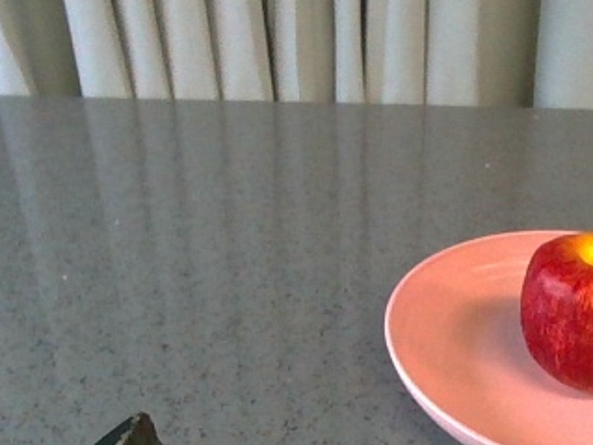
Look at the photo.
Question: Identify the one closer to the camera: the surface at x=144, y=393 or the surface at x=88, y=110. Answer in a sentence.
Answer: Comparing the surface at x=144, y=393 and the surface at x=88, y=110, the smaller distance from the camera belongs to the surface at x=144, y=393.

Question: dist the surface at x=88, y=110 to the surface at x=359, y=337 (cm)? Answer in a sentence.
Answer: The segment joining the surface at x=88, y=110 and the surface at x=359, y=337 has a length of 45.9 cm.

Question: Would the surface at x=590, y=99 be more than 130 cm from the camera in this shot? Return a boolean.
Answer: false

